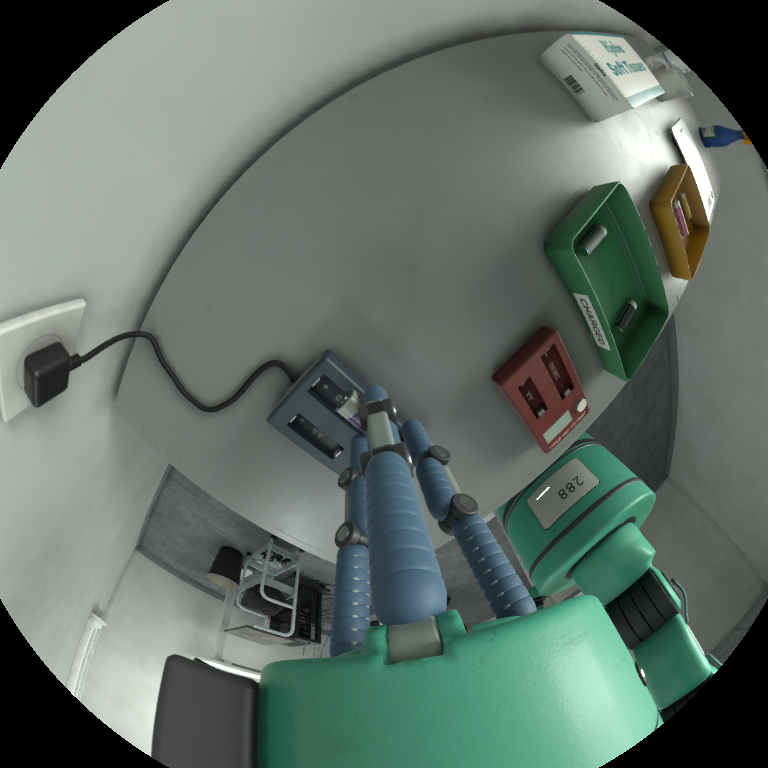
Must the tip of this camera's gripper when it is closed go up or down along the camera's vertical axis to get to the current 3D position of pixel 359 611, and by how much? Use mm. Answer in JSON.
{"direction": "down", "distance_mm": 59}

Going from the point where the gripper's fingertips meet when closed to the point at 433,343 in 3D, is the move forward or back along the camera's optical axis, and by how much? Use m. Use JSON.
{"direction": "forward", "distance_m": 0.060}

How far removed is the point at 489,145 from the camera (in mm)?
162

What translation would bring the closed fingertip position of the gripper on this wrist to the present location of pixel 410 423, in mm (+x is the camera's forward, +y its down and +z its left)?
(8, -5, -18)

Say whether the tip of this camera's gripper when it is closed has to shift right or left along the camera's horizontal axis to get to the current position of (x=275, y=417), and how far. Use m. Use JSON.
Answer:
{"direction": "left", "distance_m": 0.093}

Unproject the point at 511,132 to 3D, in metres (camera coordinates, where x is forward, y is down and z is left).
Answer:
(0.155, -0.248, -0.126)

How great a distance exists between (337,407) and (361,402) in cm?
1.7

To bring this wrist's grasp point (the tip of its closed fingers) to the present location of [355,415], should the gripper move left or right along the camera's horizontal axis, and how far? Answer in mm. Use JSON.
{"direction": "left", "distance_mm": 19}

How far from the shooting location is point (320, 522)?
1.010 ft

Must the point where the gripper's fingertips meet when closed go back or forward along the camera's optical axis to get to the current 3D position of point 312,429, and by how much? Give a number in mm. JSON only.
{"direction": "forward", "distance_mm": 56}

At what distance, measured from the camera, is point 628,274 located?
218 millimetres

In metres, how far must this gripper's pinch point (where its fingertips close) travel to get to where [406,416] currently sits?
0.088

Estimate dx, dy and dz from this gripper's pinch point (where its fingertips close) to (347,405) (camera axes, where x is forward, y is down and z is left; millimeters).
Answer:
(-6, -18, 24)

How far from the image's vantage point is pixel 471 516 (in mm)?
107

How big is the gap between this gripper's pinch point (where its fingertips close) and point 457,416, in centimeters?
11.9

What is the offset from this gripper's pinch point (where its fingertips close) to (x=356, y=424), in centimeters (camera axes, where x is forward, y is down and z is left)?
(0.2, -0.5, 1.9)

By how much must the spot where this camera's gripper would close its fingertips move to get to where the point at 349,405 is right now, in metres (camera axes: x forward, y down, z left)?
(-0.005, -0.018, 0.022)

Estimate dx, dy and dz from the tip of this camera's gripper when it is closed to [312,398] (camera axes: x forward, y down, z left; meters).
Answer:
(0.035, -0.020, 0.058)

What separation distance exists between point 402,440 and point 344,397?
0.170 feet

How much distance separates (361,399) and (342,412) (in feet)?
0.050
